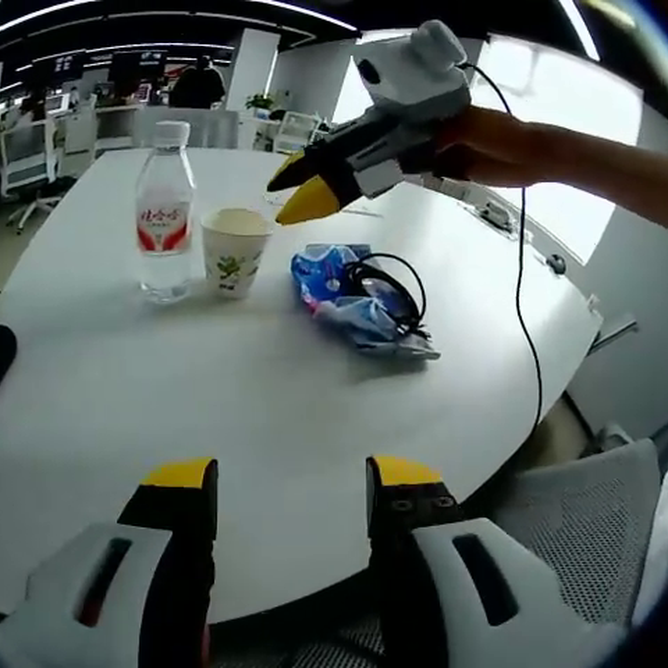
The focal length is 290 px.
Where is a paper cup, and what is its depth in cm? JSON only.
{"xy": [233, 253], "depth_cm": 26.3}
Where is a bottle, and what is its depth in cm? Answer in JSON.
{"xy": [164, 194], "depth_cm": 20.2}
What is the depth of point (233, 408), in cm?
21.4
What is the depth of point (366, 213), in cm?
64.5
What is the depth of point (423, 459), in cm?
21.3
